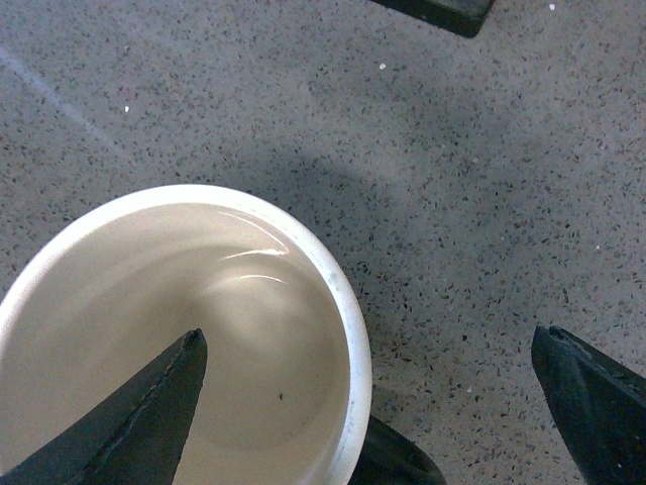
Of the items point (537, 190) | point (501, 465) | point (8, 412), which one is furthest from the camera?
point (537, 190)

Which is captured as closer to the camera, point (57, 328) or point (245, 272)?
point (57, 328)

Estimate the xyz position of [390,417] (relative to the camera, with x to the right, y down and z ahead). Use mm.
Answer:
(29, 74, 175)

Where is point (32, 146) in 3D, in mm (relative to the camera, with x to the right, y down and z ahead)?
(-157, -55, 215)

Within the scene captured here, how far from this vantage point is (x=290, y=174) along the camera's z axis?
203 millimetres

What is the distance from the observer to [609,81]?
0.681 ft

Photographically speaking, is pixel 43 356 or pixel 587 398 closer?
pixel 587 398

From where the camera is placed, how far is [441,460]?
0.170 meters

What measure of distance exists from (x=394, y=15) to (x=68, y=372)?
0.748 ft

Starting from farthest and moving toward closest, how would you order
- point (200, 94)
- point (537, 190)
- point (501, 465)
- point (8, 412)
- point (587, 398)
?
point (200, 94)
point (537, 190)
point (501, 465)
point (8, 412)
point (587, 398)

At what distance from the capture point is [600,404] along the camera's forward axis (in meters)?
0.078

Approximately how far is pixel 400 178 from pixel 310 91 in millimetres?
68

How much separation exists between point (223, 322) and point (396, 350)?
0.256ft

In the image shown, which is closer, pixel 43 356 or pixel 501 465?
pixel 43 356

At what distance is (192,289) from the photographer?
0.160 metres

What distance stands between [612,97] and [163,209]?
225 millimetres

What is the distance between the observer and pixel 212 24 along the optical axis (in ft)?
0.746

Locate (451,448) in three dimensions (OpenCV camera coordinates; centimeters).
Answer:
(5.5, 8.6, 17.1)

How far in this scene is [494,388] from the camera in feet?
0.577

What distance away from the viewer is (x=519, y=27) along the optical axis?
21.8 cm

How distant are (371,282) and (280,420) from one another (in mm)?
73

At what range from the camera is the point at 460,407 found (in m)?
0.175

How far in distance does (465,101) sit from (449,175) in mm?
43
